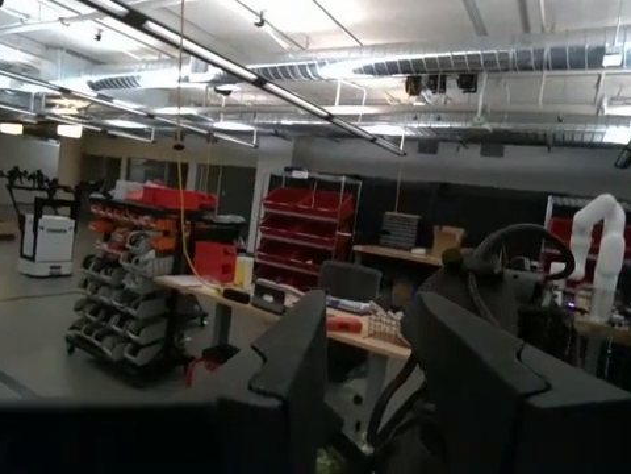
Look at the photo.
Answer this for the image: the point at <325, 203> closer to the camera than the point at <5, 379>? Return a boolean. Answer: False
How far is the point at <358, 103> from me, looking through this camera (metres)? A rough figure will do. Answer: 5.4 m.
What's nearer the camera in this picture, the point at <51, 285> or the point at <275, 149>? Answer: The point at <51, 285>.
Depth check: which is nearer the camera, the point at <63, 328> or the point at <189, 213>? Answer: The point at <189, 213>.
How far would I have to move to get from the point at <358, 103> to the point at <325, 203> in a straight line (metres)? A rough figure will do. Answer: 1.3 m.
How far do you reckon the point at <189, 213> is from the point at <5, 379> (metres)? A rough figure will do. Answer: 1.6 m.
